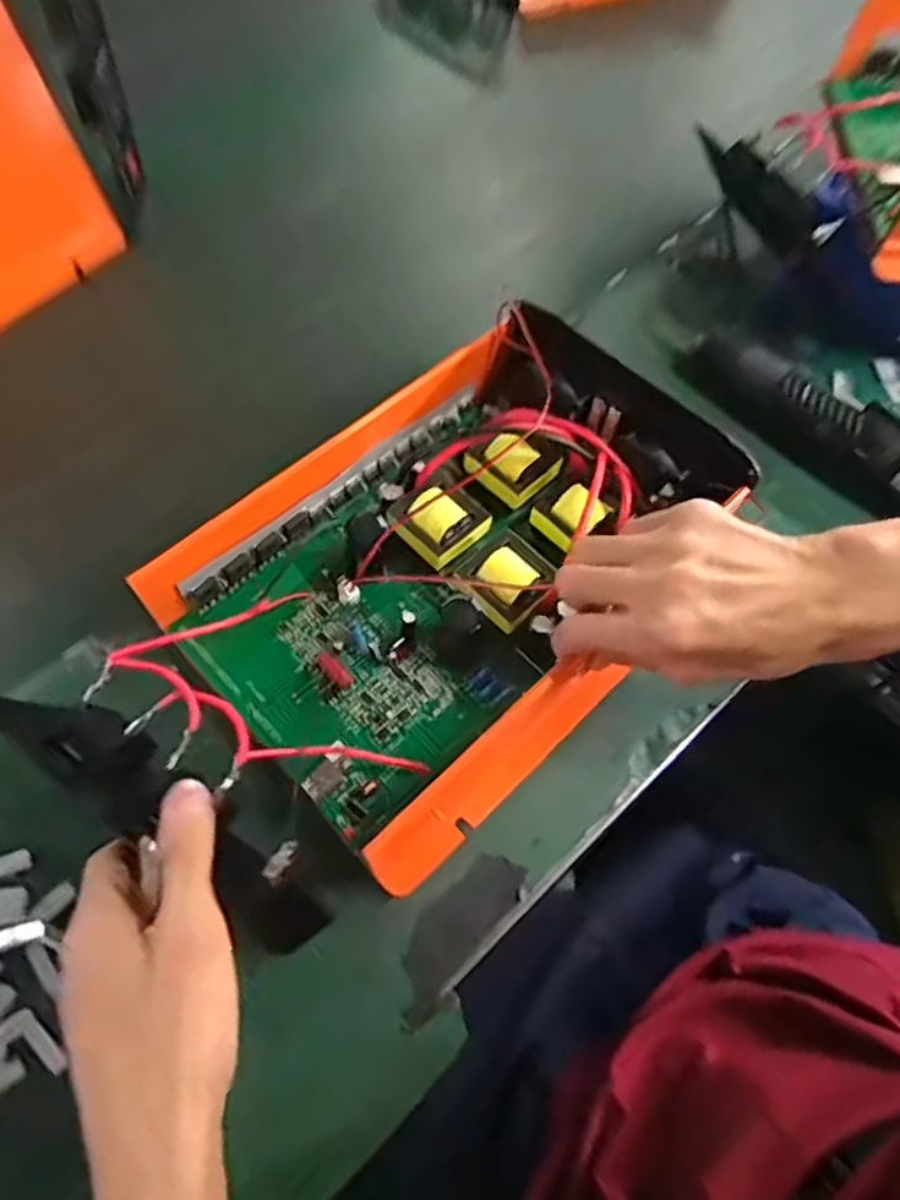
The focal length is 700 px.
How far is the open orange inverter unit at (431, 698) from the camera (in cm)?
42.0
